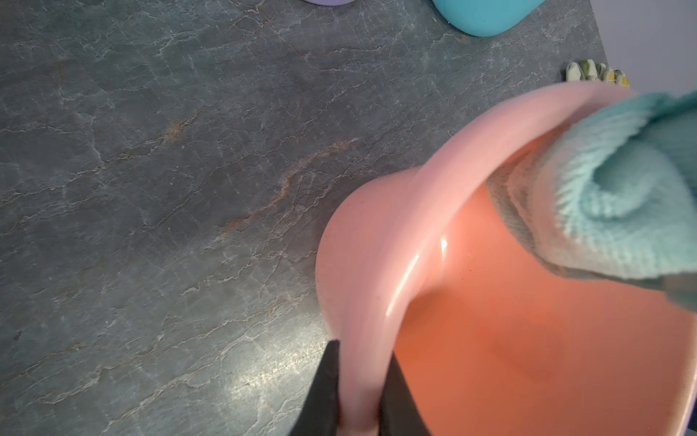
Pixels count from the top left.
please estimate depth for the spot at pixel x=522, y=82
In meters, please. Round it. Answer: 0.37
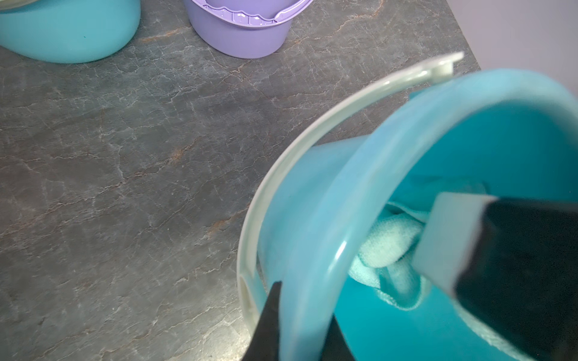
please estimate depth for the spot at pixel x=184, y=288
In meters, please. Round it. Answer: 0.23
